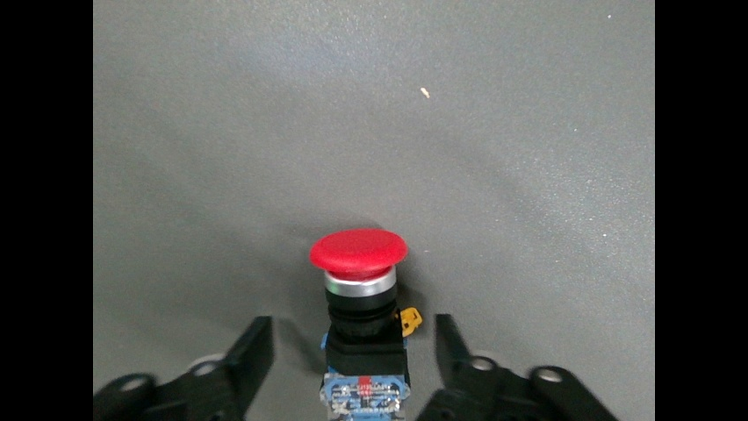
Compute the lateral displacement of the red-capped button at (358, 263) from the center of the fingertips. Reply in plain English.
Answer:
0.4 cm right to line up with the red-capped button at (358, 263).
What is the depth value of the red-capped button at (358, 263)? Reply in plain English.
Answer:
Roughly 12.7 cm from the viewpoint.
